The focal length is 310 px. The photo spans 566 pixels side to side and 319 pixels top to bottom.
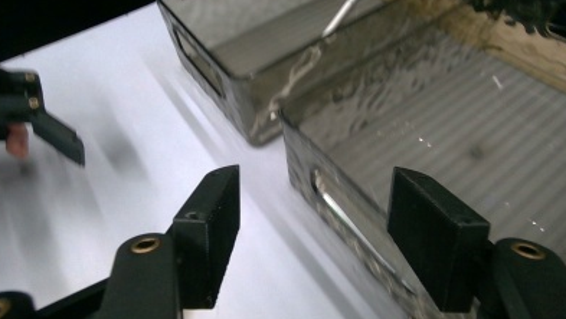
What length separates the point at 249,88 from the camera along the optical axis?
0.675 feet

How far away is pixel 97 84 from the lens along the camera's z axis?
32.6 centimetres

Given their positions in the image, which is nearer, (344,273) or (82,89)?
(344,273)

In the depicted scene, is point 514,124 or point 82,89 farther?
point 82,89

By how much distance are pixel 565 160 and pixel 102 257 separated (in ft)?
1.126

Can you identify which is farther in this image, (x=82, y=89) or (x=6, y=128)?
(x=82, y=89)

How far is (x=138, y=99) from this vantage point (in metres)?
0.308

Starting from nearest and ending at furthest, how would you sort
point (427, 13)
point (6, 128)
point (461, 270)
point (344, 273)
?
point (461, 270) → point (344, 273) → point (6, 128) → point (427, 13)

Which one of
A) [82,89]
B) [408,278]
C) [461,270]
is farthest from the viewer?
[82,89]

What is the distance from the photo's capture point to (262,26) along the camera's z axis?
1.176 feet

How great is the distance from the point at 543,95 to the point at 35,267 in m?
0.424

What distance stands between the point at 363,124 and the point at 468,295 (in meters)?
0.200

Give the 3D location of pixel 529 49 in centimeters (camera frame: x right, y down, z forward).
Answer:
(22.3, -10.0, 28.3)

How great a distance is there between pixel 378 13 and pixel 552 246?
0.196 meters

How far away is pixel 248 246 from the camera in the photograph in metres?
0.212

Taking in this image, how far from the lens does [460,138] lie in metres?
0.249

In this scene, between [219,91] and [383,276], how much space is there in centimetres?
18.0

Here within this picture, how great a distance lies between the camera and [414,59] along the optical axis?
9.47 inches

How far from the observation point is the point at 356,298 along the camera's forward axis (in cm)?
18.7

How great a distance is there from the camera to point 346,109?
0.748 ft

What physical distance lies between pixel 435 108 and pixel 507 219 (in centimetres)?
10.6

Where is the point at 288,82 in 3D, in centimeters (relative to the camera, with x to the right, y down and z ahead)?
(0.4, -5.5, 22.4)

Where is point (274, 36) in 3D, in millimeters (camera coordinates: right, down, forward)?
(-9, -135, 345)
